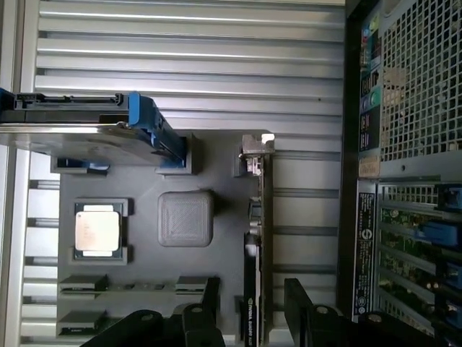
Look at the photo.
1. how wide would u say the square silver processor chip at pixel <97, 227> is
43 millimeters
